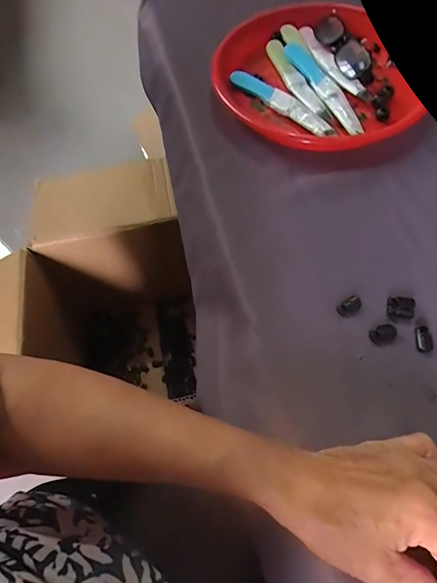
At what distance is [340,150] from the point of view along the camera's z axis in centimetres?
41.3

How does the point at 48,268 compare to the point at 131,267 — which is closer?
the point at 48,268

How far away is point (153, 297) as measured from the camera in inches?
35.89

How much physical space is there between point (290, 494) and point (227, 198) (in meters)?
0.277

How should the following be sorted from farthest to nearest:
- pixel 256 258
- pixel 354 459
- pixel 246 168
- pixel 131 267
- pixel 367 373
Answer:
pixel 131 267 > pixel 246 168 > pixel 256 258 > pixel 367 373 > pixel 354 459

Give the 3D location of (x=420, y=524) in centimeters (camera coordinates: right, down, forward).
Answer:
(10.9, 12.6, 21.0)

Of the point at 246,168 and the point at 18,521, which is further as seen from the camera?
the point at 246,168

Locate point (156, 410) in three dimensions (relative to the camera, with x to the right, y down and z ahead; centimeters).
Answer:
(-4.3, 8.3, 26.8)

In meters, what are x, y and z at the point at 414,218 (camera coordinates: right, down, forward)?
(0.182, -0.068, 0.361)

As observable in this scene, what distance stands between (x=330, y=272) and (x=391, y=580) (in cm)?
22.1

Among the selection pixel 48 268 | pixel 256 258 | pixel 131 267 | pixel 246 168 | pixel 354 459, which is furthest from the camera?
pixel 131 267

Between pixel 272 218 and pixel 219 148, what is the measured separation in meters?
0.125

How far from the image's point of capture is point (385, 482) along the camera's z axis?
22.5 centimetres

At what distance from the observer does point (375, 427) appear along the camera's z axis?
0.292 metres

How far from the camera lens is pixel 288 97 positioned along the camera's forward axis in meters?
0.452

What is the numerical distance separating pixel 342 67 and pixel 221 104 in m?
0.170

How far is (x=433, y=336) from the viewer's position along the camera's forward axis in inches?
12.48

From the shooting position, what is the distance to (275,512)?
23.4 centimetres

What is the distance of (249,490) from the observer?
240mm

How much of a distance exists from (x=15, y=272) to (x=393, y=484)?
68.1 centimetres

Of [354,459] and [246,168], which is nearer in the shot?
[354,459]

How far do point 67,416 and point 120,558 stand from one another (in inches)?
5.00

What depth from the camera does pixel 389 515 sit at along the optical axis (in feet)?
0.701
